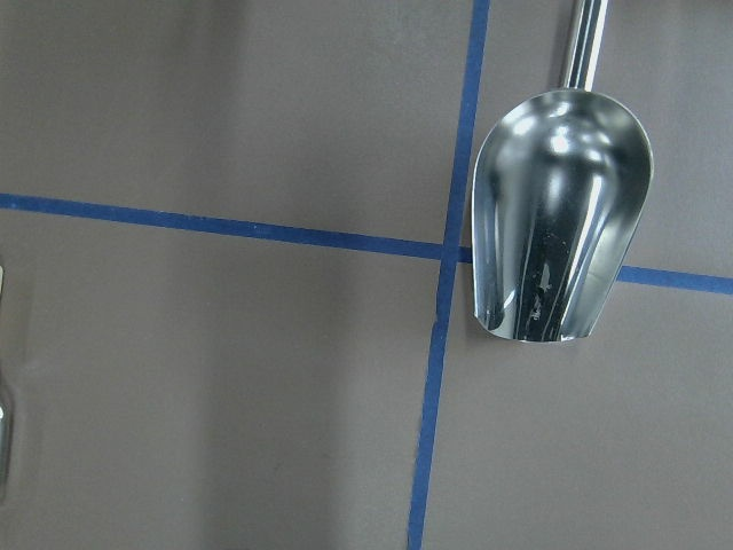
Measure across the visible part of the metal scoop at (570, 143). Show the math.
Actual span ~ 20.3 cm
Opposite edges: (515, 339), (604, 26)
Span in the image = sqrt((604 - 515)**2 + (339 - 26)**2) = 325 px
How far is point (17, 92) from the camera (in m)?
0.346
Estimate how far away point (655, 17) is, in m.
0.329
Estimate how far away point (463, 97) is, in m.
0.334
